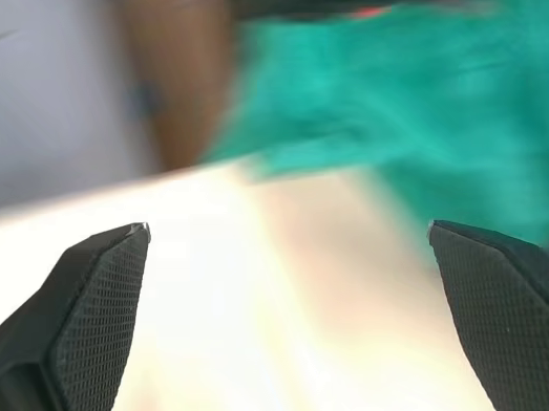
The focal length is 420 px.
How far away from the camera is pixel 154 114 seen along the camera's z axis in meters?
0.849

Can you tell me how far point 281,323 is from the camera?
243 mm

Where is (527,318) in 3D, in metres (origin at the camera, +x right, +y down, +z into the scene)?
(0.042, 0.019, 0.069)

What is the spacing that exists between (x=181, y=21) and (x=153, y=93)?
155 mm

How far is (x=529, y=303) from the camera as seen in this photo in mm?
68

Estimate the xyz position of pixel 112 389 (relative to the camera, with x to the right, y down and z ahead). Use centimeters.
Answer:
(-3.0, 3.4, 7.4)

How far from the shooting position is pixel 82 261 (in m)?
0.073

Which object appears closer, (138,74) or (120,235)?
(120,235)

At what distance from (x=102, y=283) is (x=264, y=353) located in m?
0.171

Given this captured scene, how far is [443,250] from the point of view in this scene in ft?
0.321

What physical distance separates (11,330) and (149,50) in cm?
85.8

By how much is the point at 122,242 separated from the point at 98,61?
33.43 inches

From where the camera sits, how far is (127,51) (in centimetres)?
82.1

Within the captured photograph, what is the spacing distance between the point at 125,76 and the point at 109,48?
0.062m

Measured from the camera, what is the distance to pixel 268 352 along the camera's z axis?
0.747 ft

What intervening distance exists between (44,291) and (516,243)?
84 millimetres

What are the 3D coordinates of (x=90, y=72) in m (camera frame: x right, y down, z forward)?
(-0.370, -0.268, 0.803)

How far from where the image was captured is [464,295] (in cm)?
8.9

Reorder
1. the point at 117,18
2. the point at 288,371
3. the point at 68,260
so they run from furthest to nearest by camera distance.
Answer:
the point at 117,18, the point at 288,371, the point at 68,260

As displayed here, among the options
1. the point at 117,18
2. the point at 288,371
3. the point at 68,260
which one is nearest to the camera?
the point at 68,260

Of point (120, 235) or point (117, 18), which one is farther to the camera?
point (117, 18)

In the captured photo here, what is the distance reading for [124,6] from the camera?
80.5cm

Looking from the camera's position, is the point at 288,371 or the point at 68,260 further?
the point at 288,371
